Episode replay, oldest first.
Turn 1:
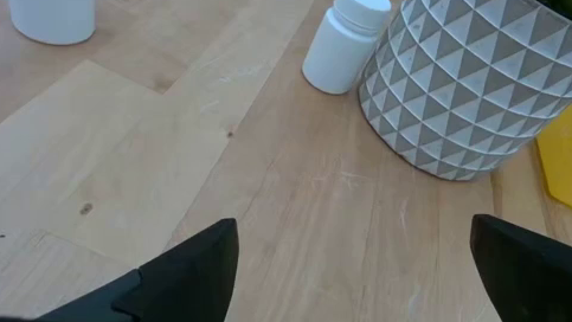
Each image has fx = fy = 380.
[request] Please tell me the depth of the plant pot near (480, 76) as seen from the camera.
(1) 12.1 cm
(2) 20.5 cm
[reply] 2
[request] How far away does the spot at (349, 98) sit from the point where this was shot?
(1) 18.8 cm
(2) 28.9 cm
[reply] 2
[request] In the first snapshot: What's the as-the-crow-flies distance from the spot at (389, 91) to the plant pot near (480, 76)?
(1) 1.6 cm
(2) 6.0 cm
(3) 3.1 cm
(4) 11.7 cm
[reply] 2
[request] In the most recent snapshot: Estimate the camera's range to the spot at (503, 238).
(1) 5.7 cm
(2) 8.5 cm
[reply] 2
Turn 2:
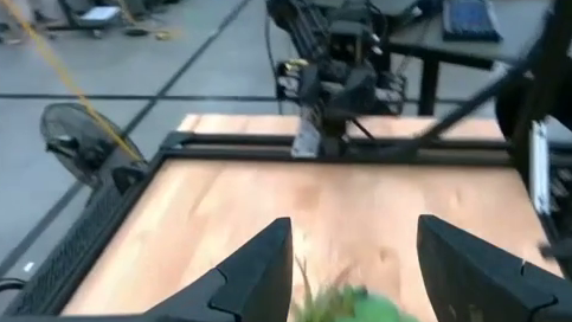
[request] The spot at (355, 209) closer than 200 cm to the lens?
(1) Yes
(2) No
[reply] 1
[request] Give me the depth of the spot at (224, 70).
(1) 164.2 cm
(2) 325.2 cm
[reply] 2
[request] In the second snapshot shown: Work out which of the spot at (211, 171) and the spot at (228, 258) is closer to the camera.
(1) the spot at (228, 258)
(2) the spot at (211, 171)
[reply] 1
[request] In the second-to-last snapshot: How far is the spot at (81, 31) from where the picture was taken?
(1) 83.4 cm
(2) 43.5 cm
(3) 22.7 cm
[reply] 3
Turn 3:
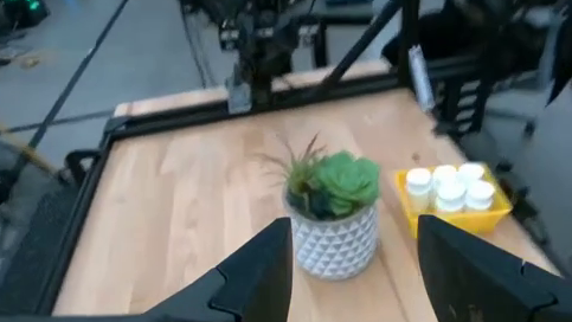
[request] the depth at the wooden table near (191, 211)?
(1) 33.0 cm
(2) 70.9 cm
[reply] 2
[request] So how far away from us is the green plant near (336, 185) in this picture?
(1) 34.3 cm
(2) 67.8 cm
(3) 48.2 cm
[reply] 3
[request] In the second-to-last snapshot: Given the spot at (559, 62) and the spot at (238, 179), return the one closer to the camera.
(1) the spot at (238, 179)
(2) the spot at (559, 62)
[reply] 2
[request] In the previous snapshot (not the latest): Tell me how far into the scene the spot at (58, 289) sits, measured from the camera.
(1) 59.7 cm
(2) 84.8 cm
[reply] 1
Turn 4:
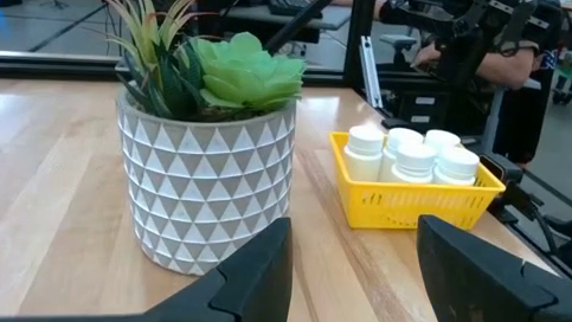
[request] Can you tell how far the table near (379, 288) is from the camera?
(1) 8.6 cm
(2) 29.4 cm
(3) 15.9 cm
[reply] 2
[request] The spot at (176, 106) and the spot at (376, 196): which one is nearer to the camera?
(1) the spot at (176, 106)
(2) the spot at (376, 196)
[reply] 1
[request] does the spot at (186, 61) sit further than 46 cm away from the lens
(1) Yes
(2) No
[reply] 2
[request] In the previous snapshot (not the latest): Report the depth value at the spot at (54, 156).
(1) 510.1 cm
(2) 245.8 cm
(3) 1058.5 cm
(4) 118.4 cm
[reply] 2
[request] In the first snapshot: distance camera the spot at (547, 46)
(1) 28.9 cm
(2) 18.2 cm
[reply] 2
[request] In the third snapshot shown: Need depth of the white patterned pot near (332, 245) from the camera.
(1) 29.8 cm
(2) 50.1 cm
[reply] 2
